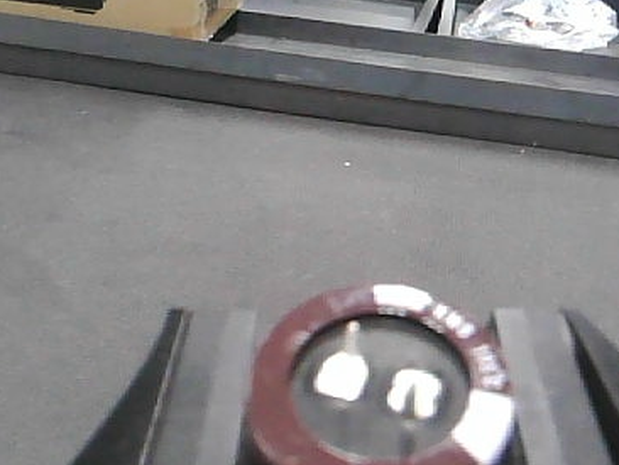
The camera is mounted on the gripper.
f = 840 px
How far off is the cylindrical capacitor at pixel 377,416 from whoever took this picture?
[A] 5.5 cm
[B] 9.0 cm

B

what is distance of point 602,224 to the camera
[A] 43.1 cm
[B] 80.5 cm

B

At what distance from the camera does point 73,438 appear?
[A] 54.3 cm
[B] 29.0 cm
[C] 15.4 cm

A

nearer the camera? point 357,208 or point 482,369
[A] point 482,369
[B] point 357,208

A

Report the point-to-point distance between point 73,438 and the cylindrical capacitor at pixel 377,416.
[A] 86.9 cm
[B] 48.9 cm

B

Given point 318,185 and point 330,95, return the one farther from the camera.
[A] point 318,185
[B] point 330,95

B

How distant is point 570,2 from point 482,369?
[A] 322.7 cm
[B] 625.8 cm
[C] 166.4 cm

C

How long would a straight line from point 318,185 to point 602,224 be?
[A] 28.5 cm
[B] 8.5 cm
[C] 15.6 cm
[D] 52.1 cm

A

